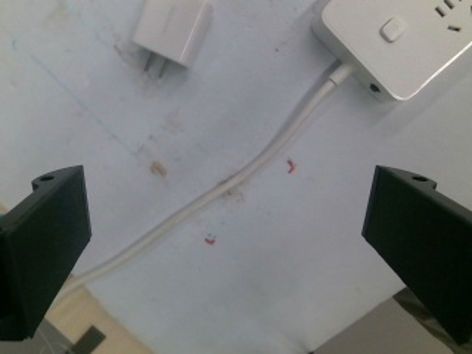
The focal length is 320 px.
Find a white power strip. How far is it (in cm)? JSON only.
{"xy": [400, 39], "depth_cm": 20.8}
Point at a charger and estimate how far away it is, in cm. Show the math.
Location: (174, 21)
Endpoints: (140, 22), (199, 44)
Apparent size = sqrt((199 - 140)**2 + (44 - 22)**2) = 63 px
Real size ~ 4.6 cm
Distance = focal length * real size / apparent size = 320 * 4.6 / 63 = 23.4 cm
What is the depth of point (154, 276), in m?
0.300
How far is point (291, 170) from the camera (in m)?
0.263
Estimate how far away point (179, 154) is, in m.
0.275
